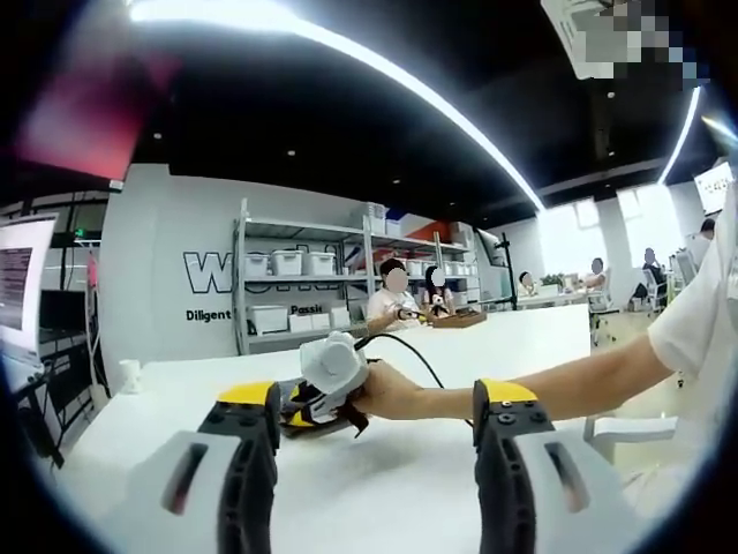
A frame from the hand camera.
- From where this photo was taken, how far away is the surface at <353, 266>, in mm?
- It's 3510 mm away.
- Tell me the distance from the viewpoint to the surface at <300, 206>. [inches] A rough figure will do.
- It's about 127 in away.
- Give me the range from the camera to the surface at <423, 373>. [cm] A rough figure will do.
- Roughly 64 cm.
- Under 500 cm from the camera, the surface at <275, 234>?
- yes
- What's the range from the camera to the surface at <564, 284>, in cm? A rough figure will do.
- Roughly 308 cm from the viewpoint.
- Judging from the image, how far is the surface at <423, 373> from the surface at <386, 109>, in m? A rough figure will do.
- It's about 2.64 m.
